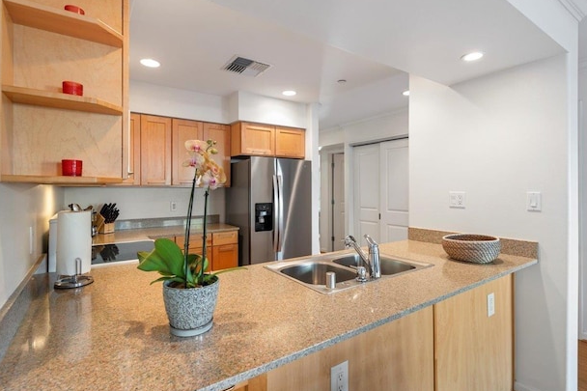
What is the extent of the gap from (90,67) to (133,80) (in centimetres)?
218

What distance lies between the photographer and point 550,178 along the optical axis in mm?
1809

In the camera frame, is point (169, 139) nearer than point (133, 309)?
No

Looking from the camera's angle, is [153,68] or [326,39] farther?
[153,68]

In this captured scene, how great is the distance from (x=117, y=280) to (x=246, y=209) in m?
2.02

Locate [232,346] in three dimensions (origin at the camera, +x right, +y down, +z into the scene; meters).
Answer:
(-0.17, 0.41, 0.83)

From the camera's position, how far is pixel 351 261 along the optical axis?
6.39 ft

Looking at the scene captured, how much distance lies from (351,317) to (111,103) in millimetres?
1174

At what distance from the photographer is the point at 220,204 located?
388cm

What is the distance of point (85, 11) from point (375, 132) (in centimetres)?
401

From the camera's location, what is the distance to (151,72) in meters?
2.85

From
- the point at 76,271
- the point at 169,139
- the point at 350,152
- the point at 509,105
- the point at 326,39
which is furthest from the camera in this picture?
the point at 350,152

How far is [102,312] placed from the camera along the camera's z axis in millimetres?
1056

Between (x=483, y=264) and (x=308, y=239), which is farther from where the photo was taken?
(x=308, y=239)

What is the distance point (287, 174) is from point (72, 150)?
2.60 m

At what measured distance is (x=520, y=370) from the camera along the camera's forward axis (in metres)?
1.93

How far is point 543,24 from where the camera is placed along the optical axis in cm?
150

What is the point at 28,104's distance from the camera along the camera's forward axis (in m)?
1.02

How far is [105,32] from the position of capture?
1.12 m

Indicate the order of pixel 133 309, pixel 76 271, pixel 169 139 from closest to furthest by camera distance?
pixel 133 309 → pixel 76 271 → pixel 169 139

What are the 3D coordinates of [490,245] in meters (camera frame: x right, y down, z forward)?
(1.11, 0.28, 1.73)

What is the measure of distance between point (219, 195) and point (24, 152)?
2.88 m

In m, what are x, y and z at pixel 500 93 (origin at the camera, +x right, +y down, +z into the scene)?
(1.36, -0.67, 2.01)
